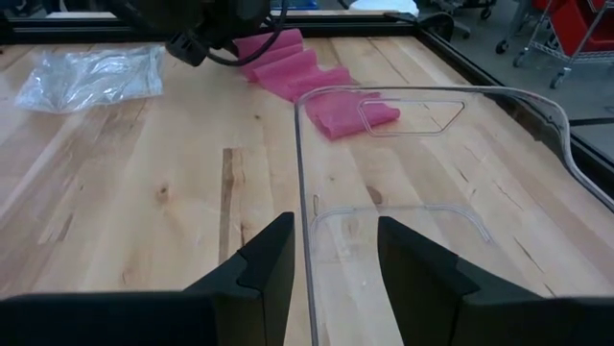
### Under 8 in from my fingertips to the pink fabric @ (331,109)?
No

